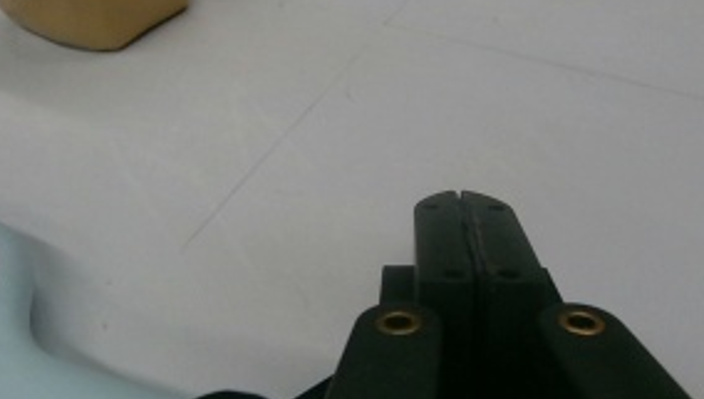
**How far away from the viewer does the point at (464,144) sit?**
18.1 centimeters.

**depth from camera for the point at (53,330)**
14.4 centimeters.

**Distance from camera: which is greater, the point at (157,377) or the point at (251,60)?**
The point at (251,60).

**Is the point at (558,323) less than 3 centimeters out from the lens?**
No.

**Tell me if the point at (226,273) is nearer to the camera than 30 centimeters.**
Yes.

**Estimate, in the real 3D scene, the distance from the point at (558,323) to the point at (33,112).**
20.5 centimeters.

